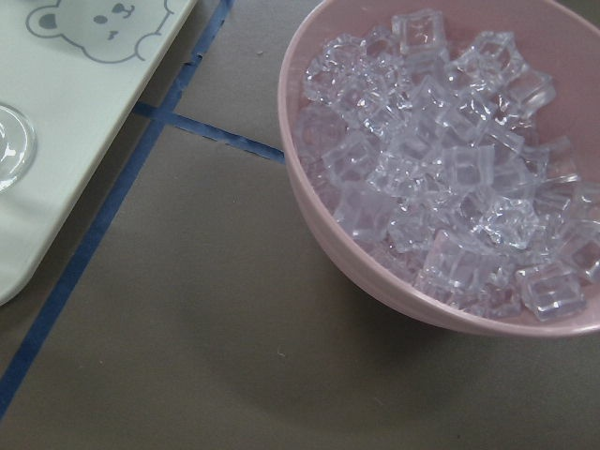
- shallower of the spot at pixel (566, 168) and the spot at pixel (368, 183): the spot at pixel (368, 183)
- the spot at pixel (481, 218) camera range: 220 millimeters
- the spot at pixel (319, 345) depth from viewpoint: 244 millimeters
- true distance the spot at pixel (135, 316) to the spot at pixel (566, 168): 263 millimeters
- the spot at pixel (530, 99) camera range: 259 millimeters
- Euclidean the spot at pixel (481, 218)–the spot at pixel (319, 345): 110 millimeters
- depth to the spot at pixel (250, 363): 235 millimeters
